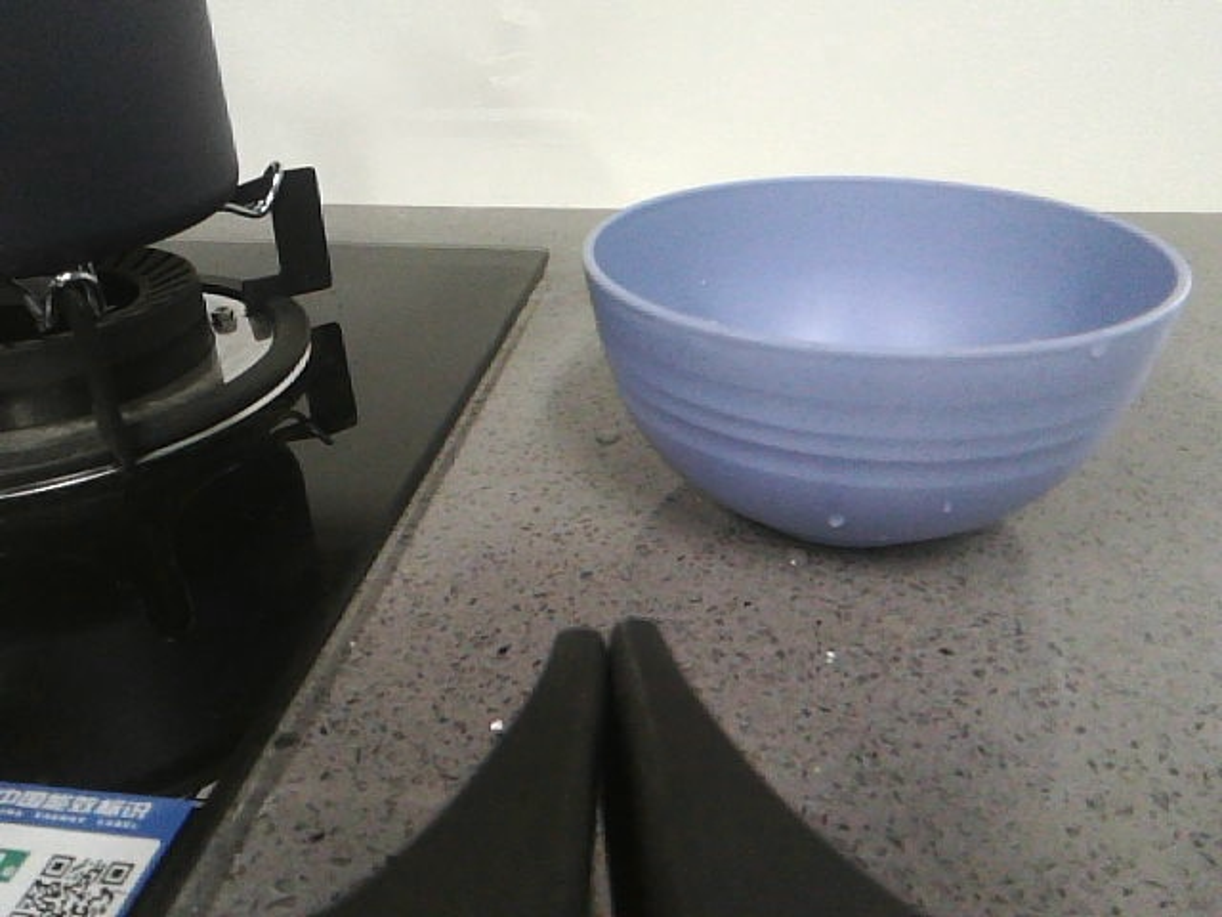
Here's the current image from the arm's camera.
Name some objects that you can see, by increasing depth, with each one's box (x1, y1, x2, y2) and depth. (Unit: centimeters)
blue bowl: [584, 178, 1190, 546], 18.4 cm
black cooking pot: [0, 0, 237, 277], 26.5 cm

